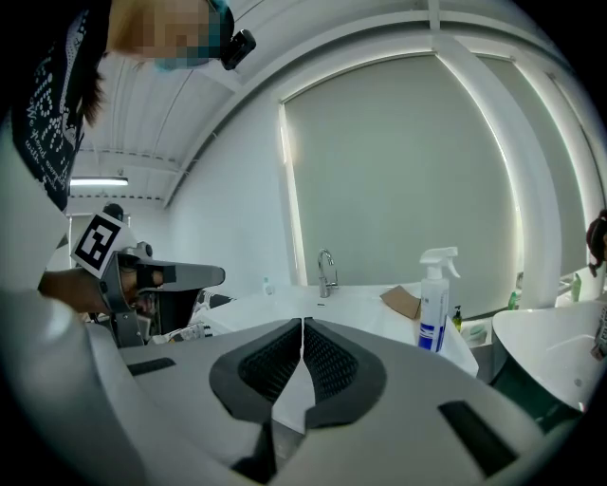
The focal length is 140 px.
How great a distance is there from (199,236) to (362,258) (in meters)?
1.92

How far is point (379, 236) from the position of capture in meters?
0.79

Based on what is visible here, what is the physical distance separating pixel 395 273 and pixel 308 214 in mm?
706

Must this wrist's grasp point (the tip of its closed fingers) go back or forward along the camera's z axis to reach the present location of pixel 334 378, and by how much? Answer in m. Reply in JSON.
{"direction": "back", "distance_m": 0.042}

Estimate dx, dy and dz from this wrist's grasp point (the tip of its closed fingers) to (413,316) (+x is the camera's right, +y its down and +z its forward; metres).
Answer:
(0.380, 0.181, 0.280)

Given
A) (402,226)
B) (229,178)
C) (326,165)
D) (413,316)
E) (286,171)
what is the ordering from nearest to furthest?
(413,316) < (402,226) < (326,165) < (286,171) < (229,178)

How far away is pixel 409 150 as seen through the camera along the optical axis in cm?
64.5

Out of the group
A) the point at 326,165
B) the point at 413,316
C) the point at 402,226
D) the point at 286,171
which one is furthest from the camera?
the point at 286,171

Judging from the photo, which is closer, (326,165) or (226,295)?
(326,165)

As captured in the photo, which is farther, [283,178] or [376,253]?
[283,178]

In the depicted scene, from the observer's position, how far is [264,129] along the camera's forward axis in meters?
1.00

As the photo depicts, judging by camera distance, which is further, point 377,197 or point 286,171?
point 286,171

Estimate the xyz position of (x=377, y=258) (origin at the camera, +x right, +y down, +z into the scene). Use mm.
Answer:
(439, 64, 809)

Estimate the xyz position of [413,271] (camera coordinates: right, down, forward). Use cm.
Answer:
(63.4, 13.9, 70.9)

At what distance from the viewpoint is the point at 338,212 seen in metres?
0.91

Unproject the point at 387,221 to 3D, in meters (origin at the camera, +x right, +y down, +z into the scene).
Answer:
(0.488, -0.159, 0.763)

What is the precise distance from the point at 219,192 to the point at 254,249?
836 millimetres

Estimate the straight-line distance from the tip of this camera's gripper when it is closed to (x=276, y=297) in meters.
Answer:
0.79

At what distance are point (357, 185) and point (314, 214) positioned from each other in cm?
35.1

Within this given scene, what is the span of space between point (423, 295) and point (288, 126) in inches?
58.68

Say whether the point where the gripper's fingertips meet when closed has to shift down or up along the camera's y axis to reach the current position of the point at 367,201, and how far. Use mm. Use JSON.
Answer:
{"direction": "up", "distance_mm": 342}

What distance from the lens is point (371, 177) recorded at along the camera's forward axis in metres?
0.78

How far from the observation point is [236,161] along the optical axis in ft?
3.85

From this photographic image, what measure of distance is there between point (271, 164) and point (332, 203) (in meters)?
0.55

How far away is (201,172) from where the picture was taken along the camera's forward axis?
1.58 m

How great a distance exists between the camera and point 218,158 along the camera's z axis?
1.35 metres

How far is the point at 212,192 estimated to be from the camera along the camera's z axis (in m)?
1.40
